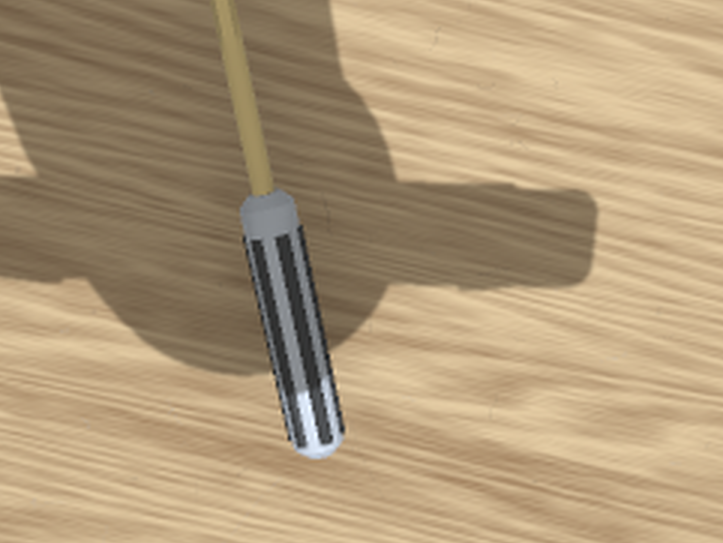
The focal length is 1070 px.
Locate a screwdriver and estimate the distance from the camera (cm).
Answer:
[280, 268], 26.4 cm

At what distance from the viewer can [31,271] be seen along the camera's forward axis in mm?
275

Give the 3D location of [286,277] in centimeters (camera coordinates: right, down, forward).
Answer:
(-1.9, 0.2, 26.5)

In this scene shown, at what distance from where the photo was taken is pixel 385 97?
26.9cm

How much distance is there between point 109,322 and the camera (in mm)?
281

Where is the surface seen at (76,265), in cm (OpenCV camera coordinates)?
(-7.5, -0.2, 27.6)

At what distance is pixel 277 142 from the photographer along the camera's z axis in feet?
0.886

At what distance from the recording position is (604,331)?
0.950 ft

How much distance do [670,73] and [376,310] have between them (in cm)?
9.3

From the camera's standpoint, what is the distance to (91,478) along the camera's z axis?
0.293 m

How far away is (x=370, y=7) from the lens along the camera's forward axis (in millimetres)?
263

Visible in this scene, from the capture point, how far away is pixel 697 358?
0.962 ft
